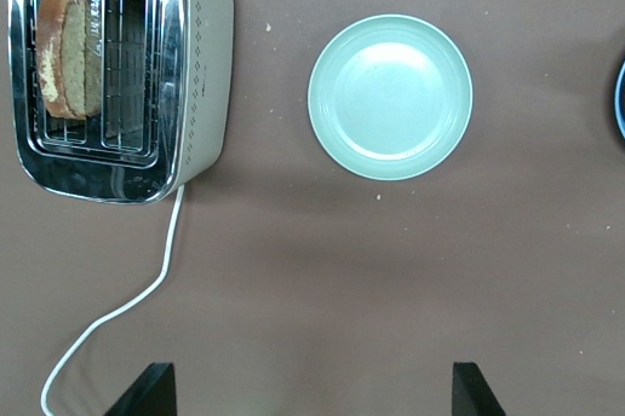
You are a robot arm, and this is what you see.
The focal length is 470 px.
(1) From the tips of the fingers, how far is it to the toaster at (160, 17) (inches)? Roughly is fine.
Solution: Around 14 in, I'd say.
